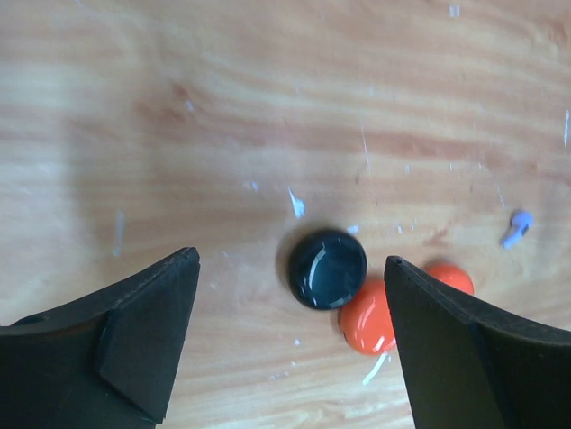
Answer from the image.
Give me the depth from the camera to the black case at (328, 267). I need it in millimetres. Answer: 193 mm
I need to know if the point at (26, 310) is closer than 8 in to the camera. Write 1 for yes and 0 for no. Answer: 1
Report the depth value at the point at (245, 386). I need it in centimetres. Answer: 21.0 cm
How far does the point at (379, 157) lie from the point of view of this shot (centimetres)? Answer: 21.8 cm
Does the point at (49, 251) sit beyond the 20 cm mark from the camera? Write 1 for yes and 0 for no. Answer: 0
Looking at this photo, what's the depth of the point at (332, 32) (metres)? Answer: 0.190 m
